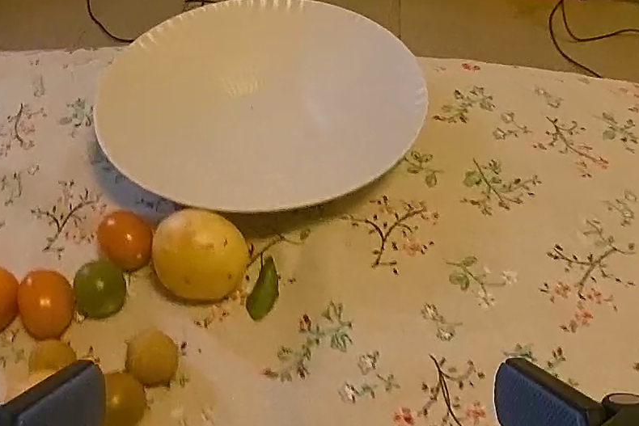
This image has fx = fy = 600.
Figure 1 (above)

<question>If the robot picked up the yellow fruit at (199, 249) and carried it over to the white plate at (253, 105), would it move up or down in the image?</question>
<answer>up</answer>
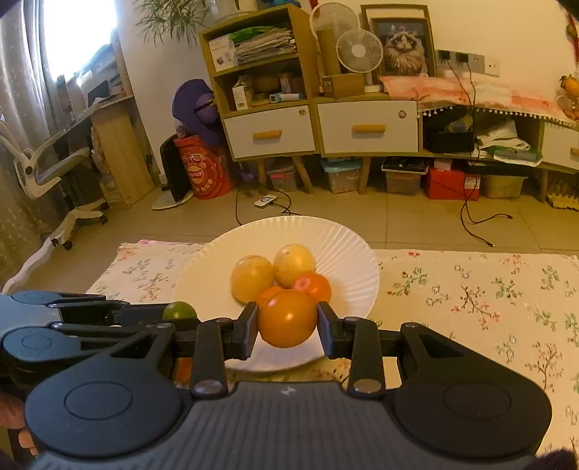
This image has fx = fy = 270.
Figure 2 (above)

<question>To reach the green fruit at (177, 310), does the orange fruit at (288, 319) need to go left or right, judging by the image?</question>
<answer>left</answer>
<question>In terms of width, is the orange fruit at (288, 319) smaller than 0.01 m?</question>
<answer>nope</answer>
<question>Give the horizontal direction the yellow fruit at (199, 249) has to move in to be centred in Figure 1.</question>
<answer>right</answer>
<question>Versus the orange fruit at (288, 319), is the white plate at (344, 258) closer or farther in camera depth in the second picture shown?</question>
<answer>farther</answer>
